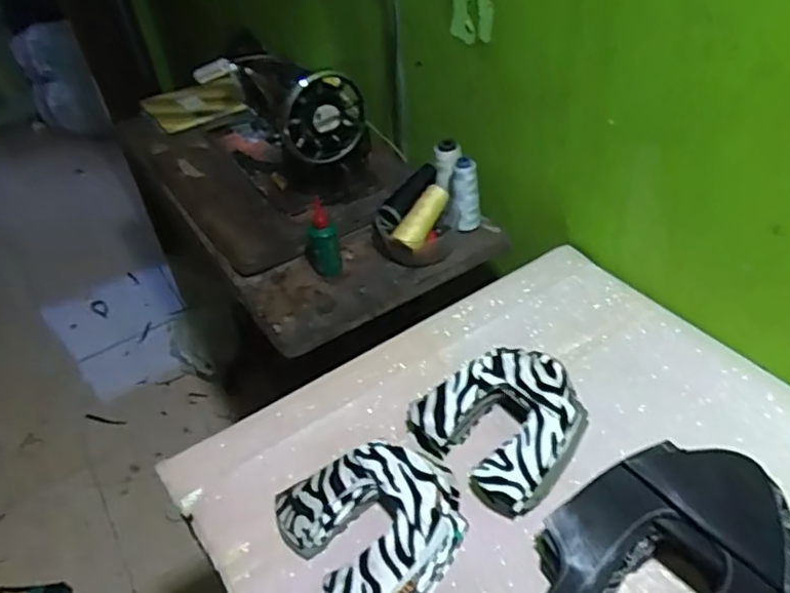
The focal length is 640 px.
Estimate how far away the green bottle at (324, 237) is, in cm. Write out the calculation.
Endpoints: (316, 198), (328, 277)
Actual size ≈ 11.5 cm
Size in pixels = √((328 − 316)² + (277 − 198)²) = 80 px
Depth = focal length × actual size / size in pixels = 640 × 11.5 / 80 = 92.0 cm
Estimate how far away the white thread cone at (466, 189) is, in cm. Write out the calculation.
Endpoints: (462, 156), (468, 232)
Actual size ≈ 11.3 cm
Size in pixels = √((468 − 462)² + (232 − 156)²) = 76 px
Depth = focal length × actual size / size in pixels = 640 × 11.3 / 76 = 95.2 cm
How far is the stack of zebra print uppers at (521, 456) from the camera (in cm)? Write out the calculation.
Endpoints: (428, 391), (549, 491)
Actual size ≈ 16.6 cm
Size in pixels = √((549 − 428)² + (491 − 391)²) = 157 px
Depth = focal length × actual size / size in pixels = 640 × 16.6 / 157 = 67.7 cm
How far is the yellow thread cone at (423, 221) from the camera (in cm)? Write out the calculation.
Endpoints: (442, 187), (404, 245)
Actual size ≈ 10.2 cm
Size in pixels = √((442 − 404)² + (245 − 187)²) = 69 px
Depth = focal length × actual size / size in pixels = 640 × 10.2 / 69 = 94.6 cm
